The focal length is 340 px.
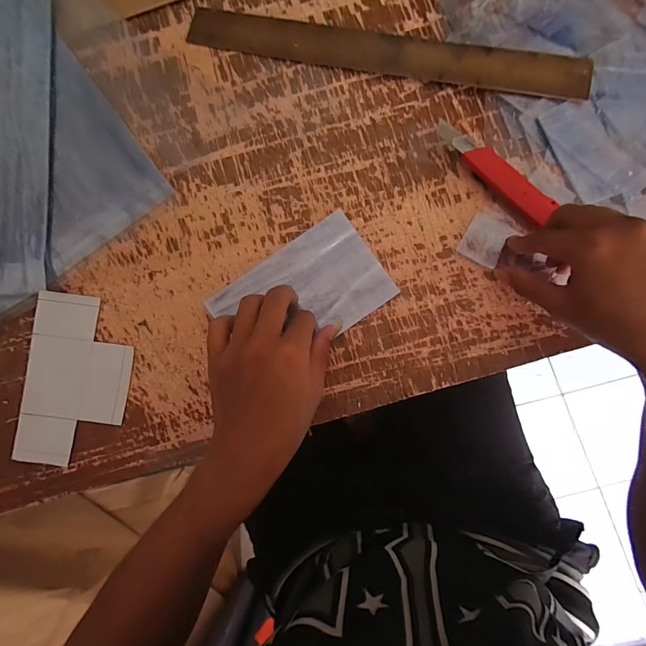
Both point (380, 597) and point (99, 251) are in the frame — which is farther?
point (99, 251)

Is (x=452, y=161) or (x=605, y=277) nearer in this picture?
(x=605, y=277)

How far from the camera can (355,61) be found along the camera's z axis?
0.381 metres

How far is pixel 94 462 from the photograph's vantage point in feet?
1.098

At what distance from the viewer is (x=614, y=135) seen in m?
0.347

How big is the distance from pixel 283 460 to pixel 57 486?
25.4cm

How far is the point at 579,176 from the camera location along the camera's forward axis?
0.346m

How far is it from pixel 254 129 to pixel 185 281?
0.184m

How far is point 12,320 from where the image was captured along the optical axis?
35.0cm

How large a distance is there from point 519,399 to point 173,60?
1.410 m

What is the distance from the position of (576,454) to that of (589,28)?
4.111ft

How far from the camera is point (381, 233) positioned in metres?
0.354

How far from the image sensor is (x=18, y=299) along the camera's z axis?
35.1 centimetres

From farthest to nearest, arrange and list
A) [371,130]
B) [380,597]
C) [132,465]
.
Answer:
[371,130], [132,465], [380,597]

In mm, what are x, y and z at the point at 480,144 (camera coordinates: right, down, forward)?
(166, -188, 361)

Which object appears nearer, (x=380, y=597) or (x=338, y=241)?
(x=380, y=597)

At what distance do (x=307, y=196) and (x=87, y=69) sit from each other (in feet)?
0.978

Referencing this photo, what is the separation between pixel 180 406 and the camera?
0.340 m

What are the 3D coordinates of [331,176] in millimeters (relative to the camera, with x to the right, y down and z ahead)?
(9, -156, 364)

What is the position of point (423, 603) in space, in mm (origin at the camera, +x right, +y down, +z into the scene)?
(81, 225, 274)

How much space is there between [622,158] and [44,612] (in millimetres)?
1112

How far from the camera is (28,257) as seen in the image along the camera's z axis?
14.03 inches

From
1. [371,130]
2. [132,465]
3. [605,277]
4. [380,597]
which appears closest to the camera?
[605,277]
